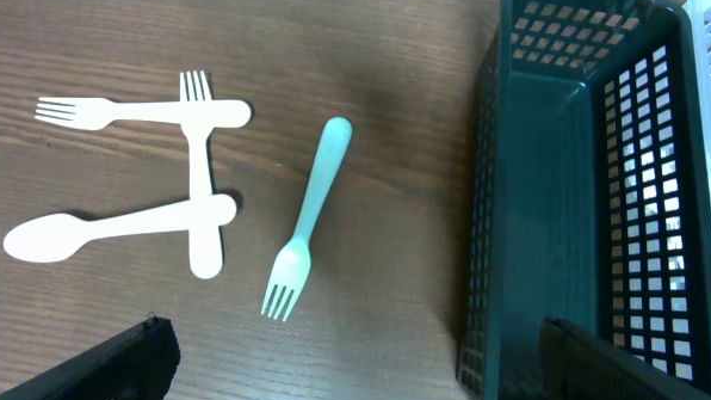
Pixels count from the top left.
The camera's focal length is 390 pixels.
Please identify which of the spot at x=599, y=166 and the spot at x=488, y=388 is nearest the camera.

spot at x=488, y=388

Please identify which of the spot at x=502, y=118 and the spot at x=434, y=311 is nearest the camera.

spot at x=502, y=118

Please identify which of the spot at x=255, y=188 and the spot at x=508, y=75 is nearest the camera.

spot at x=508, y=75

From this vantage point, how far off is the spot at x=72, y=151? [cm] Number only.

29

